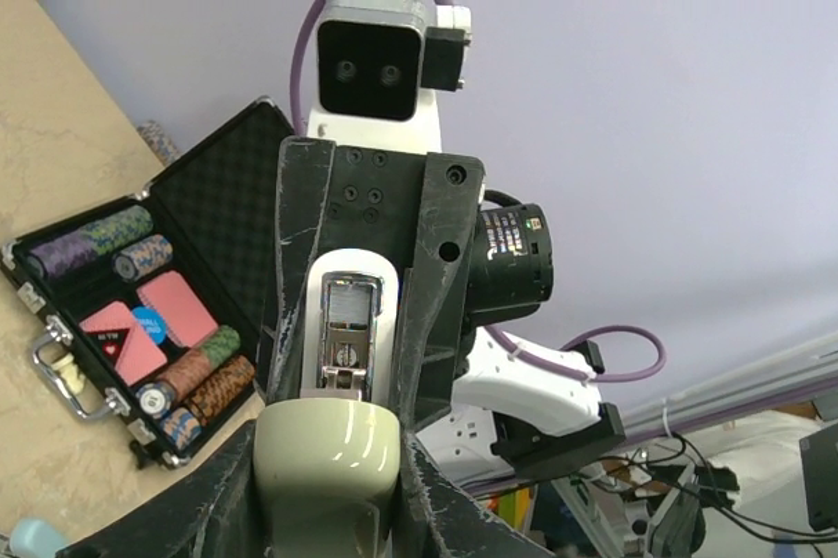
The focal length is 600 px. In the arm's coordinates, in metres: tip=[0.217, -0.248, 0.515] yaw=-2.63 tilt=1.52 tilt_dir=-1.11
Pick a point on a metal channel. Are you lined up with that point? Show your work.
Metal channel: at (348, 337)
Where the gripper would land if it went straight down: left of the image
Offset right in the image ≈ 0.007 m
Offset up in the image ≈ 0.035 m
Image right, in the arm's axes = (cos(yaw), sin(yaw)) = (cos(-2.63), sin(-2.63)) = (-0.872, -0.490)
Image up, in the arm's axes = (-sin(yaw), cos(yaw)) = (0.490, -0.872)
Move = offset right · image right + offset up · image up = 0.007 · (-0.872, -0.490) + 0.035 · (0.490, -0.872) = (0.011, -0.034) m
New position = tip + move = (0.217, -0.248) + (0.011, -0.034) = (0.228, -0.282) m
Length of the move = √(0.011² + (-0.034)²) = 0.036 m
Lined up (within 0.02 m)? 0.036 ≥ 0.02, so no
